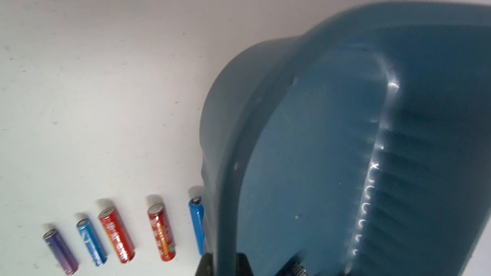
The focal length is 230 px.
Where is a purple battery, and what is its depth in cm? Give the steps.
Position in the image: (52, 237)
Edges: (48, 231), (74, 272)
Span in the image = √((74 - 48)² + (272 - 231)²) = 49 px
True span ≈ 4.4 cm
Depth = focal length · true span / span in the image = 230 · 4.4 / 49 = 20.7 cm
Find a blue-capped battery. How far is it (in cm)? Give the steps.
Position in the image: (85, 227)
Edges: (81, 220), (103, 264)
Span in the image = √((103 - 81)² + (264 - 220)²) = 49 px
True span ≈ 4.4 cm
Depth = focal length · true span / span in the image = 230 · 4.4 / 49 = 20.7 cm
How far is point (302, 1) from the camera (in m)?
0.149
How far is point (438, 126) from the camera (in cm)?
14.5
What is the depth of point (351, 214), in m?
0.196
